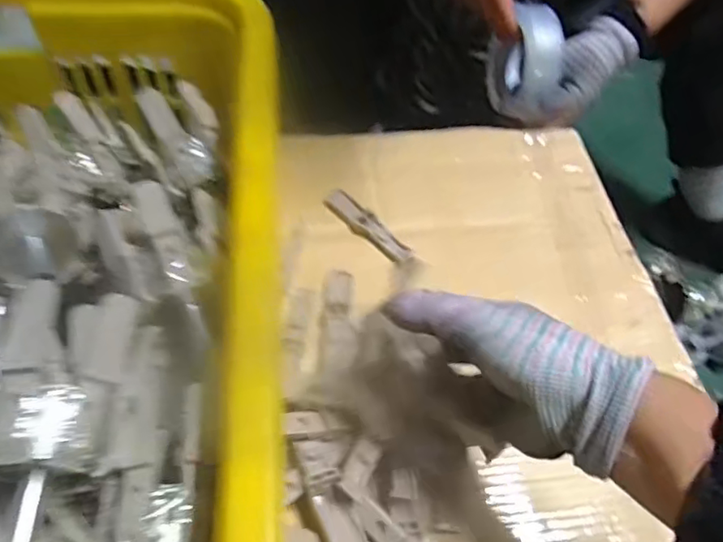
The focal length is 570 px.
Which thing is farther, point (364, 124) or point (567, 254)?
point (364, 124)

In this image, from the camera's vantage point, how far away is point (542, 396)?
0.891 feet

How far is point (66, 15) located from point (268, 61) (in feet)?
0.696

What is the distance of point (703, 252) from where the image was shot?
2.857 feet

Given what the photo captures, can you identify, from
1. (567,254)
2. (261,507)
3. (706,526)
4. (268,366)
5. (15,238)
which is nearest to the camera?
(706,526)

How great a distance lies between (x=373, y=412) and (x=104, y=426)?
15.6 cm

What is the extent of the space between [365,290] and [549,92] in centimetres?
30.9

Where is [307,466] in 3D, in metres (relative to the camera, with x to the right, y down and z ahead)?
(-0.034, 0.124, 0.364)

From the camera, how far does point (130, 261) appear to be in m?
0.415

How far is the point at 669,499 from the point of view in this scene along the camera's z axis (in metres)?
0.244

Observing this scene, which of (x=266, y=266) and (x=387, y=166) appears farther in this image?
(x=387, y=166)

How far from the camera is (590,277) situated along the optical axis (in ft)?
1.626

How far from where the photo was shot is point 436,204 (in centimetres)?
55.4

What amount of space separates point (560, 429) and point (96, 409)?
25.0cm

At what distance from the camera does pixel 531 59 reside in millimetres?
591

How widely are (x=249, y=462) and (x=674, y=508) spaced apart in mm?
193

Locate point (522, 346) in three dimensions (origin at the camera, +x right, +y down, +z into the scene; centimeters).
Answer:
(7.8, 3.7, 27.7)

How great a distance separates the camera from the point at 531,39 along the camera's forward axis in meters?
0.581

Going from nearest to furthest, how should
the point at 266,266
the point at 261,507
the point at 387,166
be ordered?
the point at 261,507
the point at 266,266
the point at 387,166

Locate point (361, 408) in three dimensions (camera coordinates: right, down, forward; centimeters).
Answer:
(0.0, 8.5, 35.4)

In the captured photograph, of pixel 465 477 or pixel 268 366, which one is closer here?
pixel 268 366

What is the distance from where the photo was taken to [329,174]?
551 mm

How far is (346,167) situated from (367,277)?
141 mm
